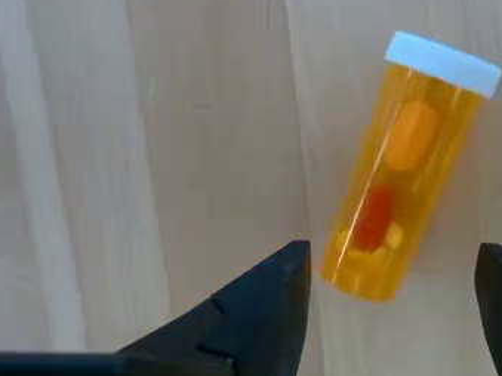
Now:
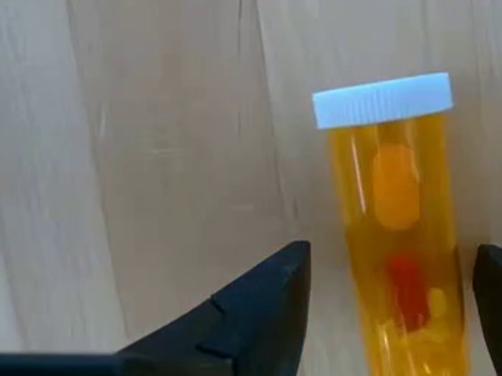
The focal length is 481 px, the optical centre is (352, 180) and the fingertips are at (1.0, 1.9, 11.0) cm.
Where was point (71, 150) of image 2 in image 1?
[124, 112]
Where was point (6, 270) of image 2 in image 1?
[67, 219]
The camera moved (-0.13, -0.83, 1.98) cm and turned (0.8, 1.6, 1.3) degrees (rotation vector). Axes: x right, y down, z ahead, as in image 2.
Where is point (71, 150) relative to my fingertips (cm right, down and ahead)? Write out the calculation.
Match in image 1: (124, 112)
Lens distortion: small
Corrected for the turn = (124, 112) rotated by (-0.8, -1.6, -1.3) degrees = (106, 123)
Shift in x = 106 − 71 = 35 px
Pixels from centre = 106 − 352 = -246 px
Depth = (focal length × move right − pixels from centre × move ahead) / shift = (481 × (-0.13) − (-246) × 1.98) / 35 = (-62.53 − (-487.08)) / 35 = 424.55 / 35 = 12.1 cm
Right of the camera = (x − centre x) × depth / focal length = (71 − 352) × 12.1 / 481 = -7.1 cm
Down from the camera = (y − centre y) × depth / focal length = (150 − 180) × 12.1 / 481 = -0.8 cm
Offset = (right, down, depth) − fingertips = (-7.1, -0.8, 12.1) − (1.0, 1.9, 11.0) = (-8.1, -2.7, 1.1) cm
Between the fingers? no
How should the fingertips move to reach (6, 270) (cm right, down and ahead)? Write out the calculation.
Match in image 1: (67, 219)
Lens distortion: small
Corrected for the turn = (67, 219) rotated by (-0.8, -1.6, -1.3) degrees = (49, 233)
Shift in x = 49 − 6 = 43 px
Pixels from centre = 49 − 352 = -303 px
Depth = (focal length × move right − pixels from centre × move ahead) / shift = (481 × (-0.13) − (-303) × 1.98) / 43 = (-62.53 − (-599.94)) / 43 = 537.41 / 43 = 12.5 cm
Right of the camera = (x − centre x) × depth / focal length = (6 − 352) × 12.5 / 481 = -9.0 cm
Down from the camera = (y − centre y) × depth / focal length = (270 − 180) × 12.5 / 481 = 2.3 cm
Offset = (right, down, depth) − fingertips = (-9.0, 2.3, 12.5) − (1.0, 1.9, 11.0) = (-10.0, 0.4, 1.5) cm
Between the fingers? no
